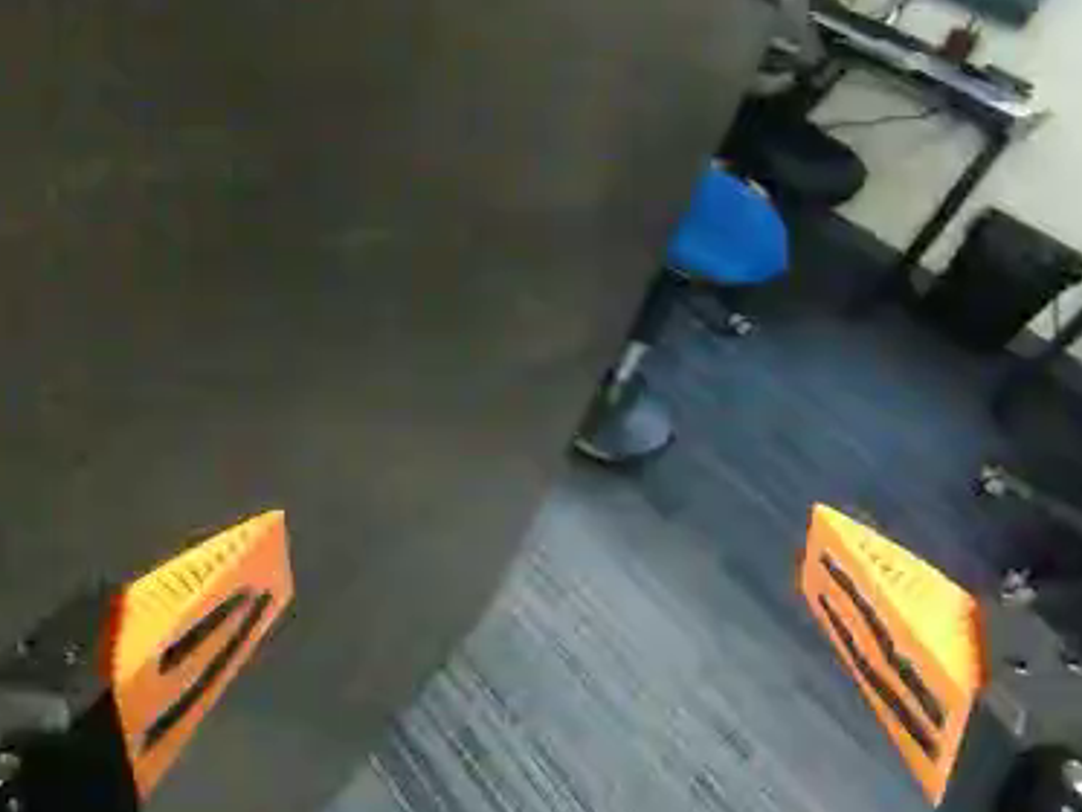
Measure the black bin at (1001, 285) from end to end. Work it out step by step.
True span ~ 32.3 cm
Edge pixels: (956, 255), (1040, 311)
Apparent span = sqrt((1040 - 956)**2 + (311 - 255)**2) = 101 px
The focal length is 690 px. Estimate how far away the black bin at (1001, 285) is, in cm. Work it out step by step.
Distance from the camera = focal length * true span / apparent span = 690 * 32.3 / 101 = 220.7 cm
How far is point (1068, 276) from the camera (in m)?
2.238
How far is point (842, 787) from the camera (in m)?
1.080
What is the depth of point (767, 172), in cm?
170.2
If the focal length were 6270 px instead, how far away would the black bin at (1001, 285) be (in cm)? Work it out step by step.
Distance from the camera = focal length * true span / apparent span = 6270 * 32.3 / 101 = 2005.2 cm
